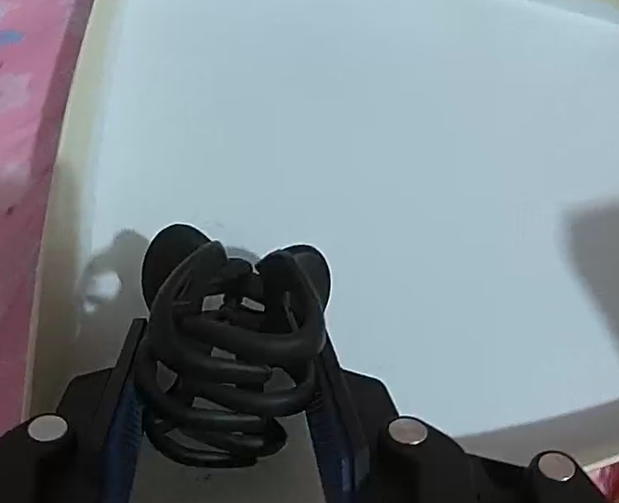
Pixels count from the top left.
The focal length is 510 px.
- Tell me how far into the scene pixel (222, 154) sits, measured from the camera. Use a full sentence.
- The camera is separated from pixel (222, 154) by 16.3 centimetres.
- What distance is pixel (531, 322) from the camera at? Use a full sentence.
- Pixel (531, 322) appears at a camera distance of 15.2 centimetres.
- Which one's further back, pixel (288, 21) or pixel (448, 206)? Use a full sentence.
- Between pixel (288, 21) and pixel (448, 206), the object deeper in the scene is pixel (288, 21).
